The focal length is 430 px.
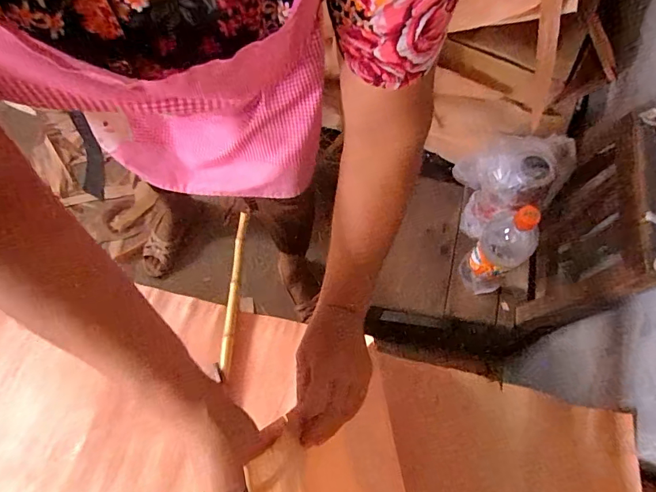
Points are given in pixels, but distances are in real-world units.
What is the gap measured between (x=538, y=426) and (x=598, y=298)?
0.22m

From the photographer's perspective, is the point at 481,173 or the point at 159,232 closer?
the point at 481,173

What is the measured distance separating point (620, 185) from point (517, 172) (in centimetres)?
14.4

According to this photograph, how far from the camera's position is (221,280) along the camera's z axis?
1.22m

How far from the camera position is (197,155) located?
2.466ft

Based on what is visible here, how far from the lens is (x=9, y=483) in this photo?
0.60 metres

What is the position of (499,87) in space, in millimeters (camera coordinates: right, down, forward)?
(331, -307, 829)

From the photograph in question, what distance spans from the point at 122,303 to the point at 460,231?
2.253 feet

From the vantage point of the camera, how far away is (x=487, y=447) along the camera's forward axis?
0.61 metres

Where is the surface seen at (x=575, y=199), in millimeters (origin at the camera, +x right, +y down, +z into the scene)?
(426, -80, 743)

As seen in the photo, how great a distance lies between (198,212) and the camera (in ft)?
4.01

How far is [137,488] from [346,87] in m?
0.57

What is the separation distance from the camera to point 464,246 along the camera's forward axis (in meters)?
0.86

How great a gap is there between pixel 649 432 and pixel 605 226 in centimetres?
29.1

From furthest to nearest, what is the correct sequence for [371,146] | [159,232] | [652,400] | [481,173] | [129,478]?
[159,232]
[481,173]
[129,478]
[652,400]
[371,146]

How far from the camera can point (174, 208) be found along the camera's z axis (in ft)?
3.91

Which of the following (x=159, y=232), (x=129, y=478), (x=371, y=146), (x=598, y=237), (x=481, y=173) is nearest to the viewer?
(x=371, y=146)

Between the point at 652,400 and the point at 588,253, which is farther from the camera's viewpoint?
the point at 588,253

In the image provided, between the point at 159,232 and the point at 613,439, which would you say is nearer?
the point at 613,439

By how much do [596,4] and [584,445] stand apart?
0.81 m

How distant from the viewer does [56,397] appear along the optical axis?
0.65 m

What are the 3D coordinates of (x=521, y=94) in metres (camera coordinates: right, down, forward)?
(0.360, -0.282, 0.800)

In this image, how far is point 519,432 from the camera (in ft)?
1.99
